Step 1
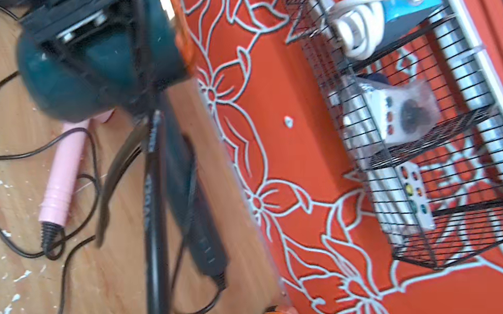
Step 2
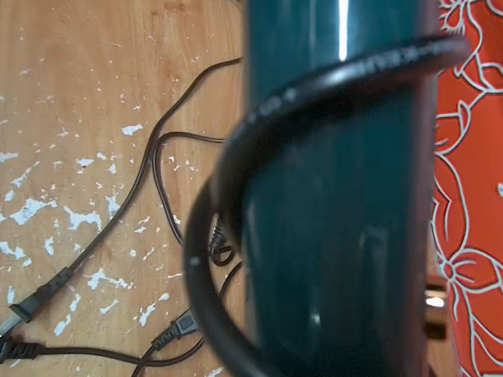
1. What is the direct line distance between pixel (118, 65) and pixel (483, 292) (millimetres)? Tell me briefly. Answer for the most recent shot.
Around 625 mm.
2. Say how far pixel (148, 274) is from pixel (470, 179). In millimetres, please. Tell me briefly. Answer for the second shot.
516 mm or so.
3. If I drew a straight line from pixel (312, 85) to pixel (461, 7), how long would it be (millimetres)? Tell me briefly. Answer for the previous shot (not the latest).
I get 207 mm.
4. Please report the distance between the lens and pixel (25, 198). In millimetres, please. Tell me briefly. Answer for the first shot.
Estimated at 388 mm.
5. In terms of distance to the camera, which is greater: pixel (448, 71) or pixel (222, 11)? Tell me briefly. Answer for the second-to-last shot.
Pixel (222, 11) sits farther back.
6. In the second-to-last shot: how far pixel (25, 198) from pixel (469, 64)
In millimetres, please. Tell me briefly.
They're about 572 mm apart.
